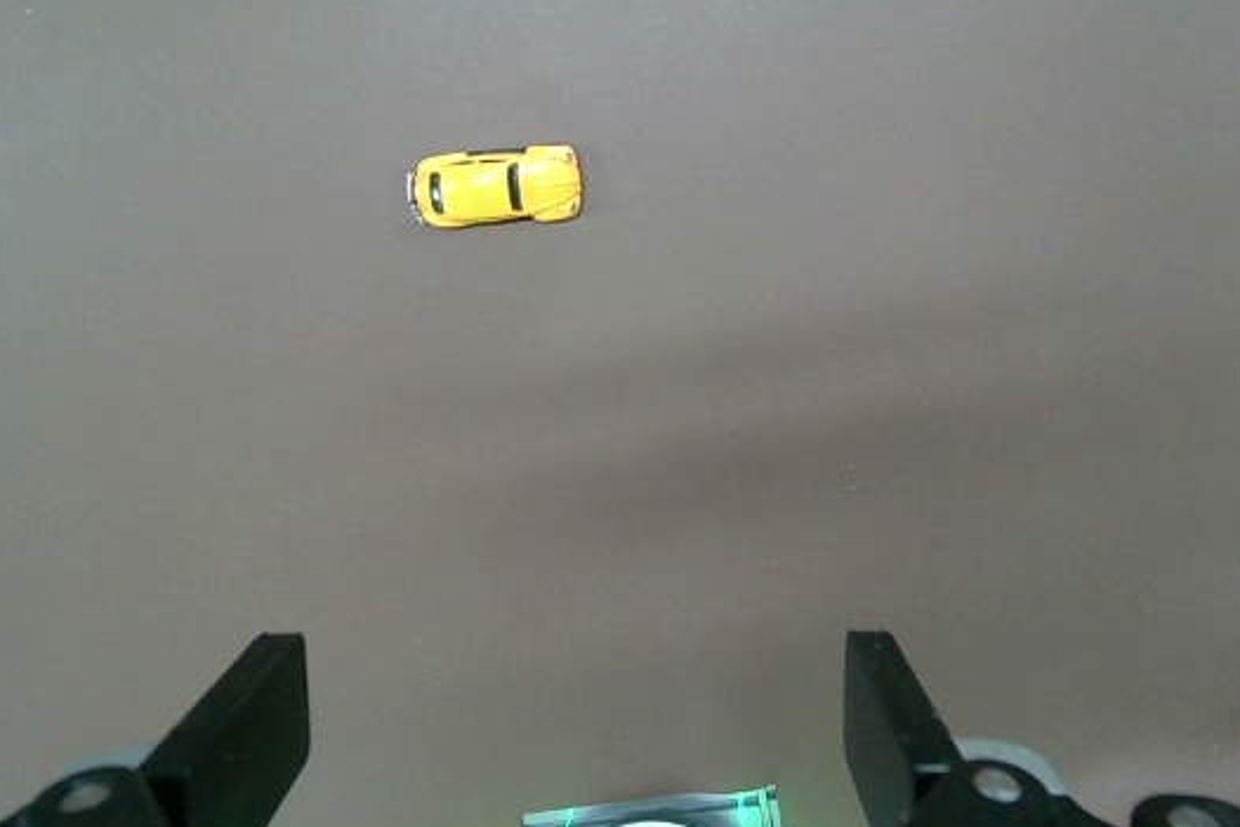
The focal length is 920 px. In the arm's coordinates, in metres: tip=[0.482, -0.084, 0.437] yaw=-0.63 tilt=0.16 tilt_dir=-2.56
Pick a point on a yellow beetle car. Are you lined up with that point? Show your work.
Yellow beetle car: at (465, 187)
Going straight down, the gripper lands at: (658, 238)
Gap right in the image ≈ -0.116 m
Gap up in the image ≈ 0.039 m
Image right, in the arm's axes = (cos(yaw), sin(yaw)) = (cos(-0.63), sin(-0.63)) = (0.808, -0.589)
Image up, in the arm's axes = (-sin(yaw), cos(yaw)) = (0.589, 0.808)
Move = gap right × image right + gap up × image up = -0.116 × (0.808, -0.589) + 0.039 × (0.589, 0.808) = (-0.071, 0.100) m
Goal = tip + move = (0.482, -0.084) + (-0.071, 0.100) = (0.411, 0.016) m
Distance to move = √((-0.071)² + 0.100²) = 0.123 m
Lined up (within 0.02 m)? 0.123 ≥ 0.02, so no
